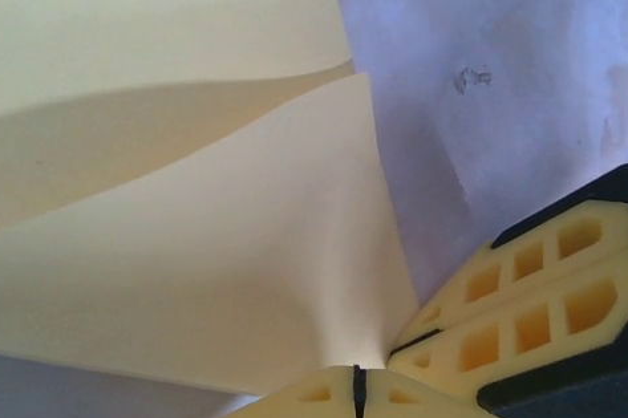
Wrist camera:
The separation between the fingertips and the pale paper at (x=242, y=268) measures 1.3 in.
